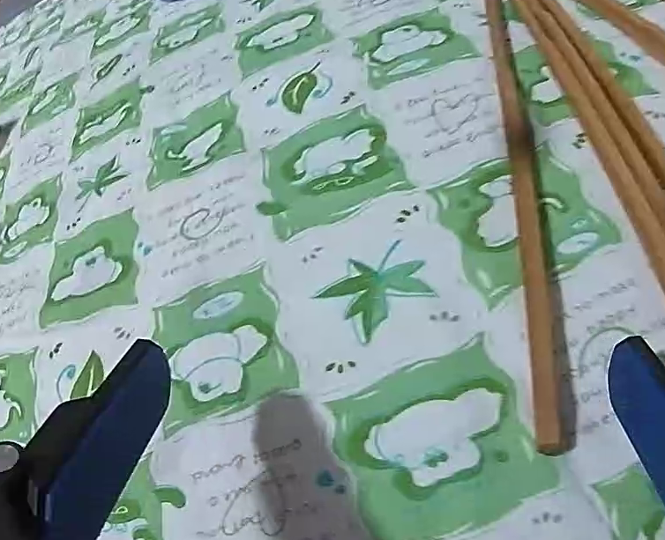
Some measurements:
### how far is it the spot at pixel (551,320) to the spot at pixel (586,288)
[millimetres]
13

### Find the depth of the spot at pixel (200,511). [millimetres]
129

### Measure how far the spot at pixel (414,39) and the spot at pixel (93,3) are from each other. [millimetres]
293

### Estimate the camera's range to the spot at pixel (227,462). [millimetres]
134

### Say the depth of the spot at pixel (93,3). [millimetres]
359

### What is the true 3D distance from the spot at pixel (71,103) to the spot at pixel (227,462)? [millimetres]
225

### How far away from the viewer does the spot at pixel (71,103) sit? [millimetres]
267

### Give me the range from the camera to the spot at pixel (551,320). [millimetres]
128

